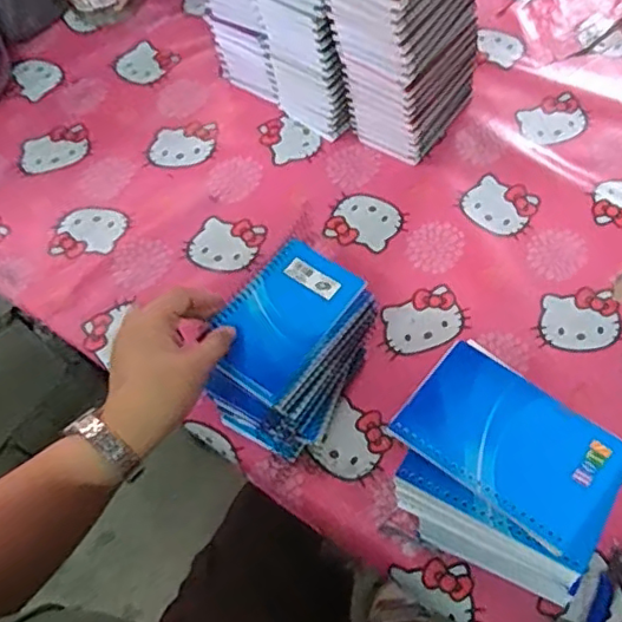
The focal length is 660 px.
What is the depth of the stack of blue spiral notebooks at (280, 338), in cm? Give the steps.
Edges: (334, 262), (236, 431)
True span ≈ 17.7 cm
Span in the image = √((334 − 236)² + (431 − 262)²) = 195 px
Depth = focal length × true span ÷ span in the image = 660 × 17.7 ÷ 195 = 59.9 cm
